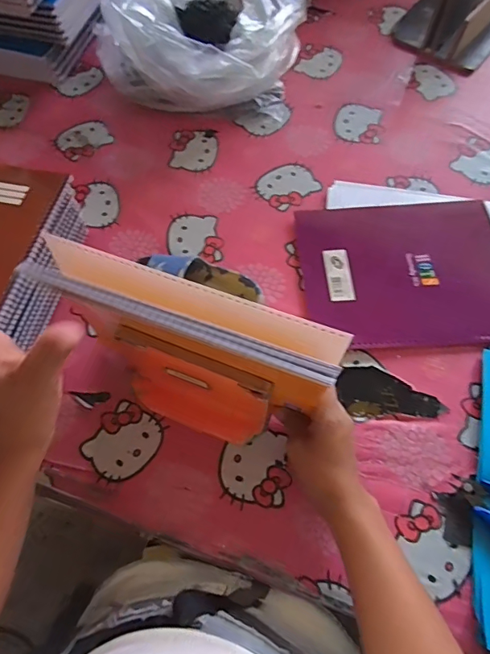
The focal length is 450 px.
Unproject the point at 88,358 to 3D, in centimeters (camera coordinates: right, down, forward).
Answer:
(-18.3, 3.7, 51.7)

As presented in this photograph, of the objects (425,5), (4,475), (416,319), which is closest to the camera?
(4,475)

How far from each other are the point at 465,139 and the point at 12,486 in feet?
2.30

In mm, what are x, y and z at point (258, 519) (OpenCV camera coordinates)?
(13, 189, 449)

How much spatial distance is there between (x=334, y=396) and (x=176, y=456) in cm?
17.8

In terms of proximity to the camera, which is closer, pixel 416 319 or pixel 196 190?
pixel 416 319

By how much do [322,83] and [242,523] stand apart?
0.65 meters

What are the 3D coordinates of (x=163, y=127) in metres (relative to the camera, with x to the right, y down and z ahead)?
(-0.124, -0.303, 0.674)

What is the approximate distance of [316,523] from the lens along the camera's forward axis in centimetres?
44.7

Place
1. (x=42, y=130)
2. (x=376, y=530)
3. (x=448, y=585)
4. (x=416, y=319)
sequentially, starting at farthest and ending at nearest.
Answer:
(x=42, y=130) > (x=416, y=319) > (x=448, y=585) > (x=376, y=530)

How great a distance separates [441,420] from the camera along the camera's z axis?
49.1 cm

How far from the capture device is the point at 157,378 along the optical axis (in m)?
0.50

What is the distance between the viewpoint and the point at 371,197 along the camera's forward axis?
60.9 cm

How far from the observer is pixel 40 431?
0.974 ft

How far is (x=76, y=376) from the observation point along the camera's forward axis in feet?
1.68

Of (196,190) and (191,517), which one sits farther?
(196,190)

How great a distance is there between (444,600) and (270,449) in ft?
0.66

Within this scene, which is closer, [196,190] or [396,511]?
[396,511]

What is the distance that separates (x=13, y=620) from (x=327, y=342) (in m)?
0.40

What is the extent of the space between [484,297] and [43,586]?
1.879 ft

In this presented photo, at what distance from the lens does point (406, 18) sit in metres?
0.77

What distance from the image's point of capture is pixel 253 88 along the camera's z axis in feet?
1.99

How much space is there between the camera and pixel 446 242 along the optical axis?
0.58 meters
